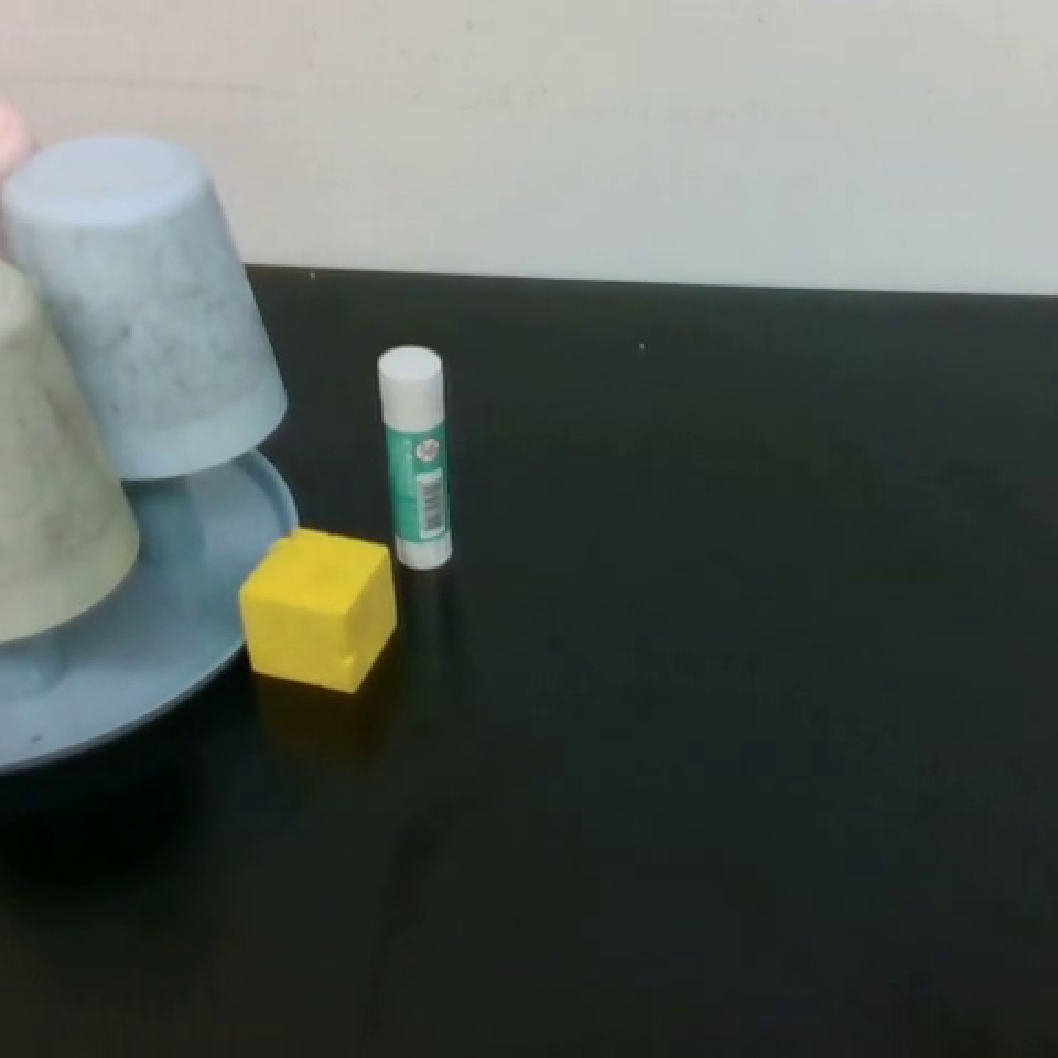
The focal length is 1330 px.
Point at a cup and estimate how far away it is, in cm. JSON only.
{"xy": [120, 236], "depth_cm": 33.8}
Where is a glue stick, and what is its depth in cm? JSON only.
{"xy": [408, 373], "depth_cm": 41.0}
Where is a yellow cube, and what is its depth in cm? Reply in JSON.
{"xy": [320, 596], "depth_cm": 39.0}
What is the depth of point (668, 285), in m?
0.611
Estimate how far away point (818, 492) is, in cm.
50.2
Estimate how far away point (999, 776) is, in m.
0.403
